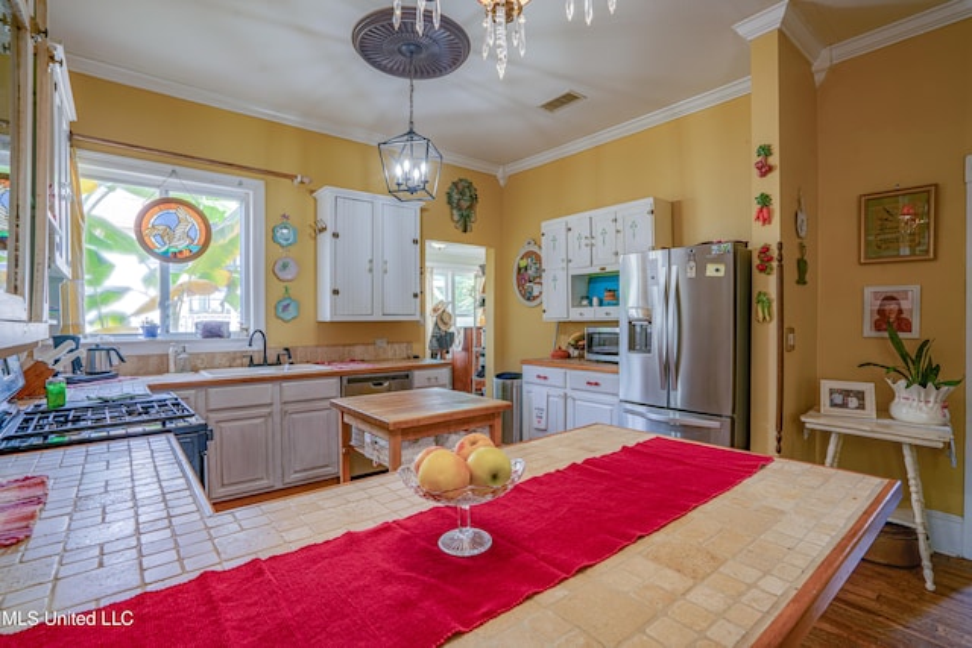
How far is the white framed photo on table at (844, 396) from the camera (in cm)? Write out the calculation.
Opposite edges: (820, 396), (876, 400)
Real size: about 31.9 cm
Size in pixels = sqrt((876 - 820)^2 + (400 - 396)^2) = 56 px
Focal length: about 470 px
Depth = focal length * real size / size in pixels = 470 * 31.9 / 56 = 267.7 cm
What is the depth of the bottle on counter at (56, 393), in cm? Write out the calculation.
Opposite edges: (55, 377), (55, 409)
Real size: about 12.9 cm
Size in pixels = 409 - 377 = 32 px
Depth = focal length * real size / size in pixels = 470 * 12.9 / 32 = 189.5 cm
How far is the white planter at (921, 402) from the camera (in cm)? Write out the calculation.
Opposite edges: (887, 380), (954, 389)
Real size: about 35.4 cm
Size in pixels = sqrt((954 - 887)^2 + (389 - 380)^2) = 68 px
Depth = focal length * real size / size in pixels = 470 * 35.4 / 68 = 244.7 cm
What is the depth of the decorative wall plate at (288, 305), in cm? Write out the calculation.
Opposite edges: (286, 286), (286, 322)
Real size: about 30.0 cm
Size in pixels = 322 - 286 = 36 px
Depth = focal length * real size / size in pixels = 470 * 30.0 / 36 = 391.7 cm
